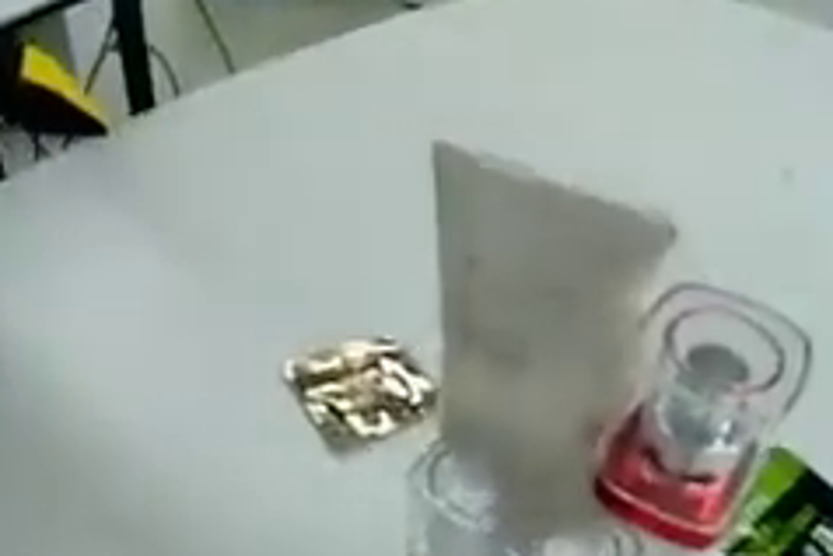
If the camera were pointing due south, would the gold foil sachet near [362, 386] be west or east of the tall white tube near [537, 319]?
east
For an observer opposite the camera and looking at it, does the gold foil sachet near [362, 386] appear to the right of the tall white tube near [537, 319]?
yes
